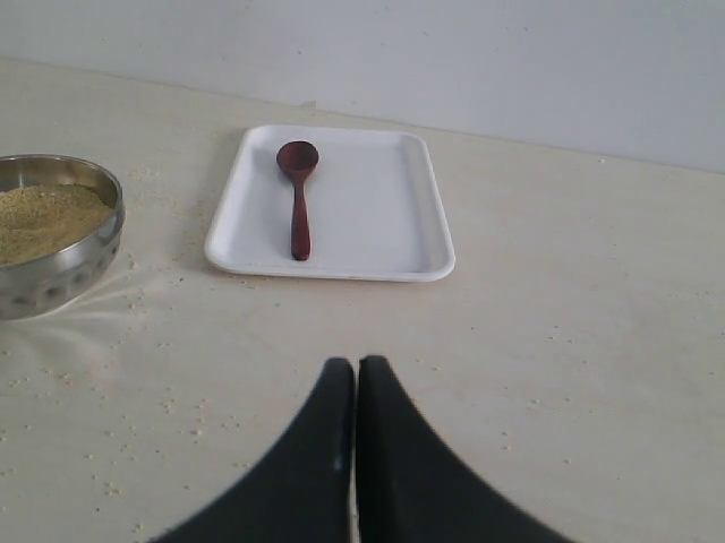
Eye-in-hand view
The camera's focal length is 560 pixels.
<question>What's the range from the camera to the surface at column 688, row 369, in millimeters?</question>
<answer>It's roughly 373 mm from the lens.</answer>
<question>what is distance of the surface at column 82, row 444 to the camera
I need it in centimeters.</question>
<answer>I'd estimate 29.9 cm.</answer>
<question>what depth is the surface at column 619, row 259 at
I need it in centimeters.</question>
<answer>Maybe 46.8 cm.</answer>
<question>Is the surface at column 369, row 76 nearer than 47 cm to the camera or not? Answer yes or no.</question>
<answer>No.</answer>
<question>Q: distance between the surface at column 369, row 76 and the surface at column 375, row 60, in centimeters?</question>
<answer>About 2.0 cm.</answer>
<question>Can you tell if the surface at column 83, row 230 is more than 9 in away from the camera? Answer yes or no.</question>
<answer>Yes.</answer>
